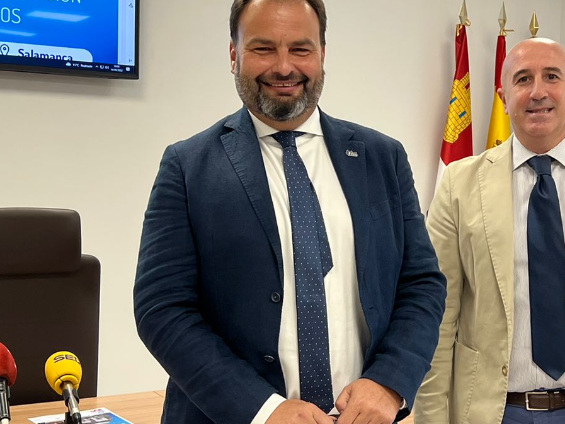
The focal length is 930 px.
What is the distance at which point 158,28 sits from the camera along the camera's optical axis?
4.25 metres

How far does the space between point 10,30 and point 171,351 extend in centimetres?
257

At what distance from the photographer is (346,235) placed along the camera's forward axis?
179 centimetres

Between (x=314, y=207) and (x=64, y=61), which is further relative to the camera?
(x=64, y=61)

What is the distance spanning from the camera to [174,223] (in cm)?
173

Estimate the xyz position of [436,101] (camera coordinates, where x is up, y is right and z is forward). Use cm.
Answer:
(60, 84, 497)

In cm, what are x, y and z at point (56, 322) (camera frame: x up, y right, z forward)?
(-33, -68, 289)

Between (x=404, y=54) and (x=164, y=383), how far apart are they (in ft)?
6.80

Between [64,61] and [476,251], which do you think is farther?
[64,61]

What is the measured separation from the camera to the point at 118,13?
4.06 metres

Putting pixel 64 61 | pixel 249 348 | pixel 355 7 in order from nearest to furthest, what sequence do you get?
1. pixel 249 348
2. pixel 64 61
3. pixel 355 7

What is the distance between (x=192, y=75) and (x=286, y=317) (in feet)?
9.12

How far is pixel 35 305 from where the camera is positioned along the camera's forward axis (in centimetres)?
287

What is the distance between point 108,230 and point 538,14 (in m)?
2.78

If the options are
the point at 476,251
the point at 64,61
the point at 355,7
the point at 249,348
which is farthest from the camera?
the point at 355,7

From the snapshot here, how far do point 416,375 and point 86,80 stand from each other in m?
2.78

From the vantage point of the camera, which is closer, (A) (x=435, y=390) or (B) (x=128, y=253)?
(A) (x=435, y=390)

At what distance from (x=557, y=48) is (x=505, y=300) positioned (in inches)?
22.7

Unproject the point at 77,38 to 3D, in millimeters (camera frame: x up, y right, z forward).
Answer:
(722, -847, 3990)

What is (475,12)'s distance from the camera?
16.6 feet

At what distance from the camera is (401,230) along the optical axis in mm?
1846

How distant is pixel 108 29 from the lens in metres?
4.04

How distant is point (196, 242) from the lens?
1.75 m
